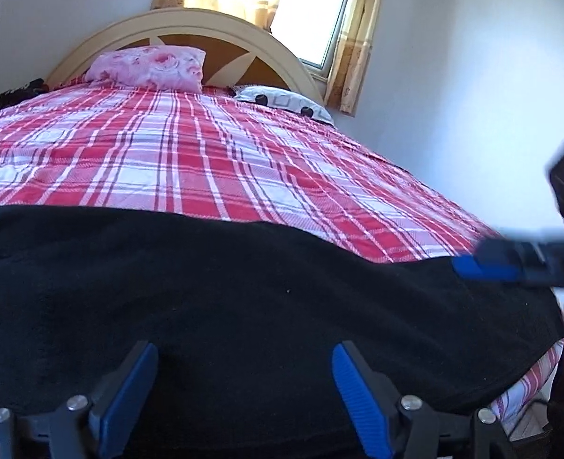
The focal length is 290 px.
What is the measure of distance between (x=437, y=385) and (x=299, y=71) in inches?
79.57

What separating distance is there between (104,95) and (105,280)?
3.151 ft

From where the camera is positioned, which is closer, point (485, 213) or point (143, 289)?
point (143, 289)

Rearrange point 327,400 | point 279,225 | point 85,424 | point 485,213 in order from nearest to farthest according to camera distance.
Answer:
point 85,424 → point 327,400 → point 279,225 → point 485,213

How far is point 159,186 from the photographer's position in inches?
10.51

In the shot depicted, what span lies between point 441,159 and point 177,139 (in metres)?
2.03

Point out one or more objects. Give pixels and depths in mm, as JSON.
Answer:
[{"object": "bed", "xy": [167, 155], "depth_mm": 348}, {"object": "black pants", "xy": [205, 307], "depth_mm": 136}]

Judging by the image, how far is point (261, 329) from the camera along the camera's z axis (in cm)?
13.7

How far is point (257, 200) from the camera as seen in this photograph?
0.31 m

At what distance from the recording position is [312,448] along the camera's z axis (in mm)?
97

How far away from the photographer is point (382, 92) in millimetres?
2109

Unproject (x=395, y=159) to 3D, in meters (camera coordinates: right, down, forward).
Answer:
(0.962, -0.610, 2.254)

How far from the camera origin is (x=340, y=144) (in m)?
0.98

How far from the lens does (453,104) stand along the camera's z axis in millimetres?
1736

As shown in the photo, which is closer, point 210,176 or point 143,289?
point 143,289

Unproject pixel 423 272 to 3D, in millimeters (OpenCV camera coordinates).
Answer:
(138, 37, 253)

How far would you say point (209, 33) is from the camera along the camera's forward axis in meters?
1.43

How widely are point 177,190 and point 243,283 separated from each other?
0.517 feet
